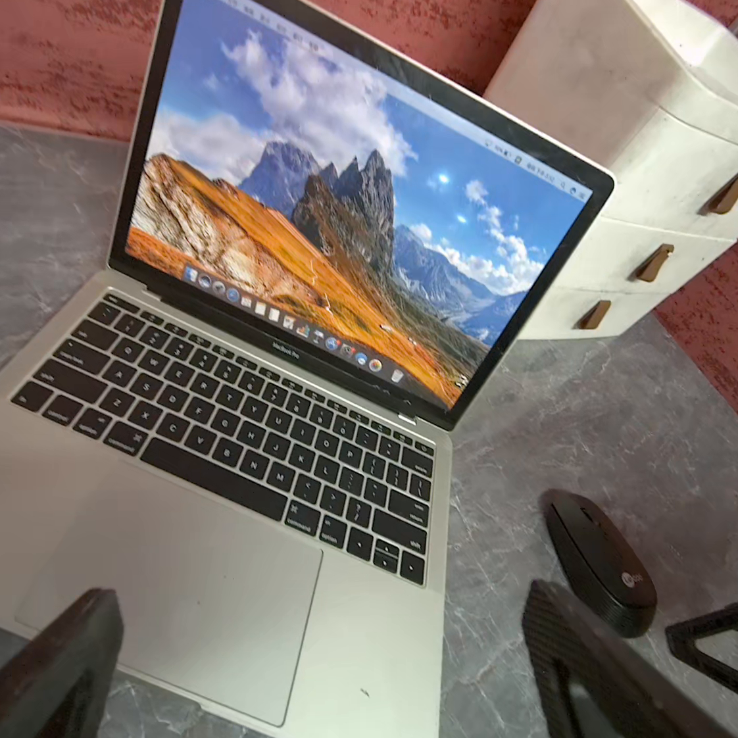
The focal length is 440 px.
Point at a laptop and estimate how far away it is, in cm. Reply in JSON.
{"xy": [202, 452], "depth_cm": 28.3}
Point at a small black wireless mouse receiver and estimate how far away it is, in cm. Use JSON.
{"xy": [610, 581], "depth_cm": 31.6}
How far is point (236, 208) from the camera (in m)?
0.313
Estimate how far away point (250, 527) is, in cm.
26.7
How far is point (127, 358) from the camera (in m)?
0.304
